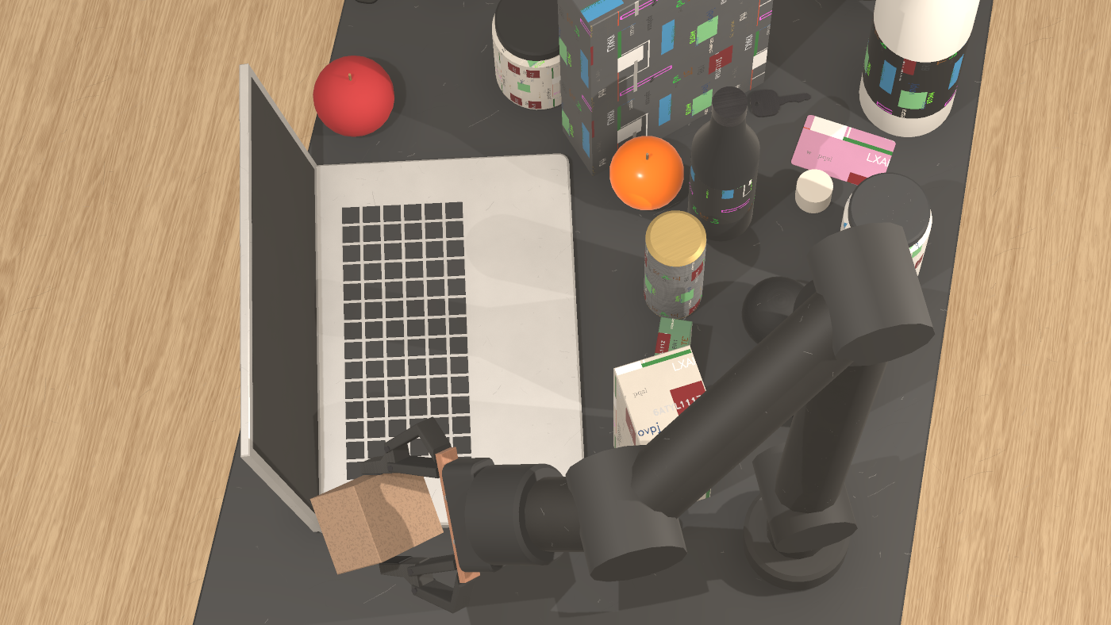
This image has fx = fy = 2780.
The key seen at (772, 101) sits 2.60 m from the camera.
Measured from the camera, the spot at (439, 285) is 2.53 m away.
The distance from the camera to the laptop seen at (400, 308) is 2.52 m.
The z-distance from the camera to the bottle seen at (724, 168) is 2.41 m.
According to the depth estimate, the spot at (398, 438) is 2.07 m from the camera.
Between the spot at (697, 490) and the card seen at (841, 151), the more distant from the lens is the card seen at (841, 151).
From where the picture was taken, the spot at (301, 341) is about 2.45 m away.
